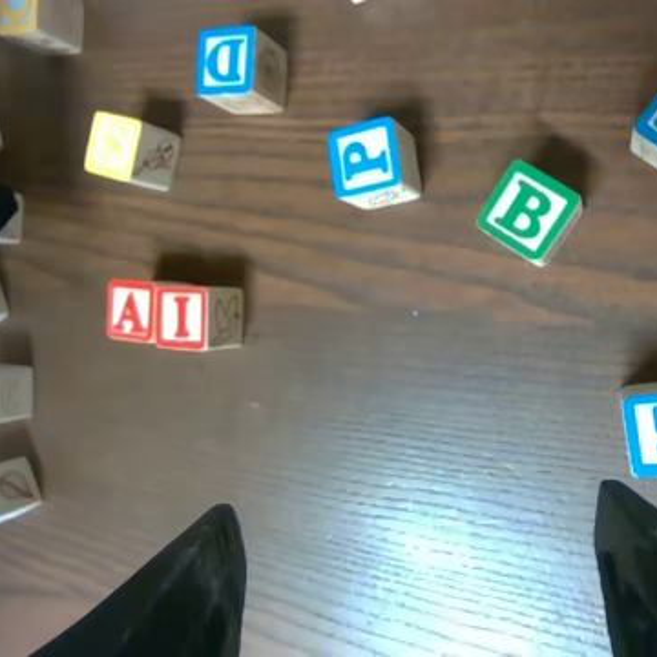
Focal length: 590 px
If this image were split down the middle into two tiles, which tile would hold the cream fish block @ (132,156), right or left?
left
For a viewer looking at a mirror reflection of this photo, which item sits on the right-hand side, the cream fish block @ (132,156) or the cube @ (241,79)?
the cream fish block
